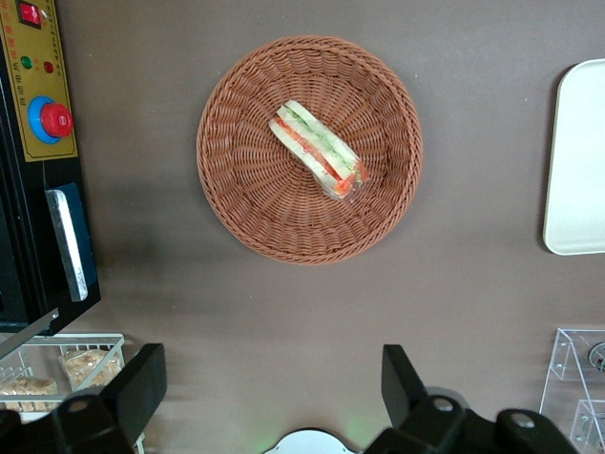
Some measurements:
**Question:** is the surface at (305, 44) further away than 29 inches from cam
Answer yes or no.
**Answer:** no

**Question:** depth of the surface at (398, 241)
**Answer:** 22.3 inches

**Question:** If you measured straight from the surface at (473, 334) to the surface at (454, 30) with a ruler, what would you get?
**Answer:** 18.1 inches

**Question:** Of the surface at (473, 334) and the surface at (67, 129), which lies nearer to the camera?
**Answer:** the surface at (67, 129)

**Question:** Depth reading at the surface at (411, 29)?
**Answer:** 18.9 inches

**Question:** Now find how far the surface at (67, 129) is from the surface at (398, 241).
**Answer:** 19.3 inches

